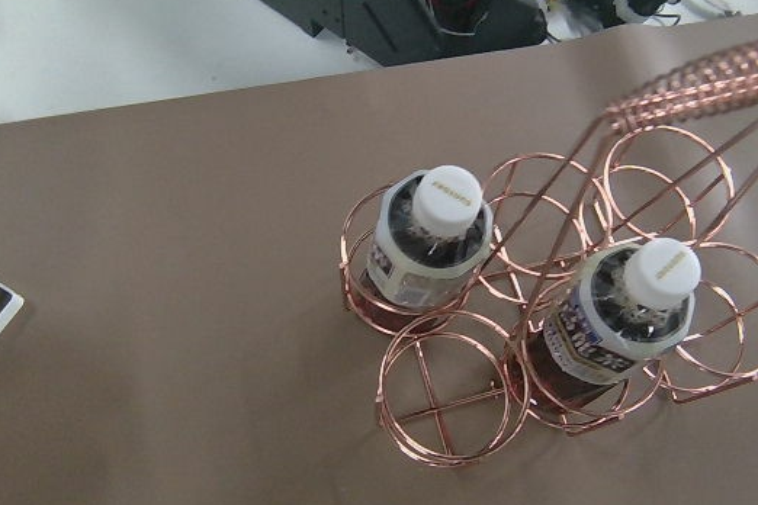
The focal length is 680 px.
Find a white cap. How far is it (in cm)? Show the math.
Pixel: (661, 272)
Opposite edges: (634, 300), (688, 246)
Size in the image = √((688 - 634)² + (300 - 246)²) = 76 px
True size ≈ 3.5 cm
Depth = focal length × true size / size in the image = 680 × 3.5 / 76 = 31.3 cm
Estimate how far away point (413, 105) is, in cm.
57.2
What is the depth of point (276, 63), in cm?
69.1
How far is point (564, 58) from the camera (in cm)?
60.3
